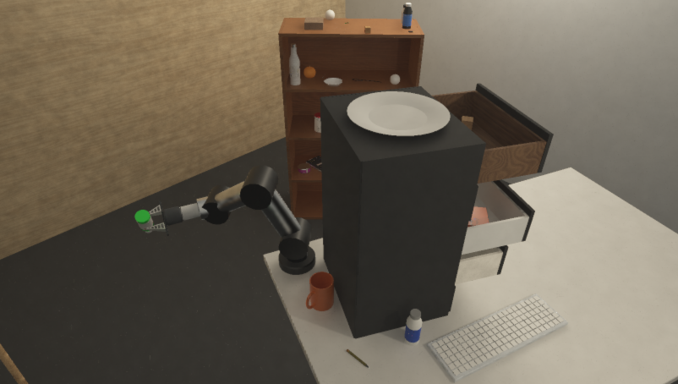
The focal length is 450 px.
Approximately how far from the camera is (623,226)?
5.747ft

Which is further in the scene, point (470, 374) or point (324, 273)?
point (324, 273)

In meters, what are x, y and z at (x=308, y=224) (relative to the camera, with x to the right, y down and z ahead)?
(-0.106, 0.111, 1.527)

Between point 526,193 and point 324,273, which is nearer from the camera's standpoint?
point 324,273

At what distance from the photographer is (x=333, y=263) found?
56.49 inches

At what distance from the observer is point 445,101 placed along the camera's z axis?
1.349 meters

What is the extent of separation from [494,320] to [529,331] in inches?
3.99

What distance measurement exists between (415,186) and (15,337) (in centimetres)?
236.3

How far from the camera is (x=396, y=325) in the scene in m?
1.340

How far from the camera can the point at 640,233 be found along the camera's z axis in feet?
5.638

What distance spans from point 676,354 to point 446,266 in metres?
0.723

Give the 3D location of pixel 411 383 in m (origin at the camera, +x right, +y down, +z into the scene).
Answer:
(0.195, 0.517, 1.203)

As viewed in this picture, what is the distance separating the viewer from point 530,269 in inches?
61.24

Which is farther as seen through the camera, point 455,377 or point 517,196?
point 517,196

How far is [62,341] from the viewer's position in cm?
230.1

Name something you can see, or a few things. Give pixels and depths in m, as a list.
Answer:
- mug (320, 295): 1.361 m
- plate (398, 113): 1.154 m
- bottle (144, 220): 1.475 m

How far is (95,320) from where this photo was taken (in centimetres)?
240.6

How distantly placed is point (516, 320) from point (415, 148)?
0.704 m
